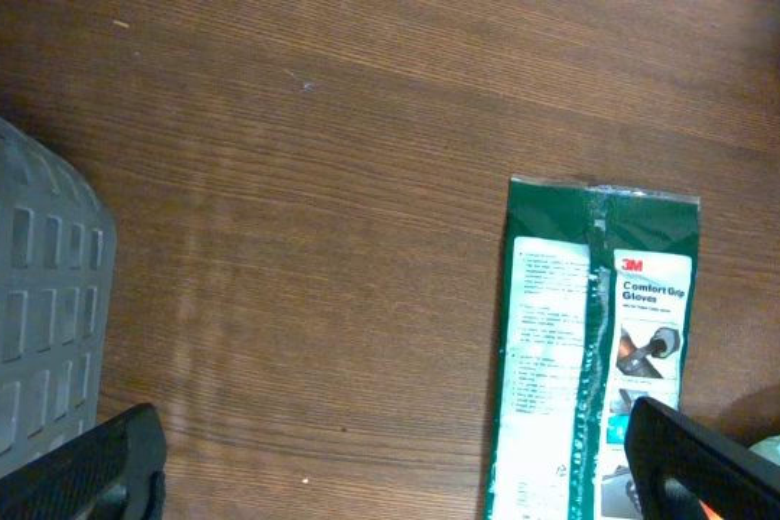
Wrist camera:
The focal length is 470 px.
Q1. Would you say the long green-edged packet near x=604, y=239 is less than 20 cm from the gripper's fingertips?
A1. No.

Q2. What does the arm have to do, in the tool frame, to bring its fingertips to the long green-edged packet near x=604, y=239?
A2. 14.4 cm to the right, then 5.8 cm down, then 22.9 cm forward.

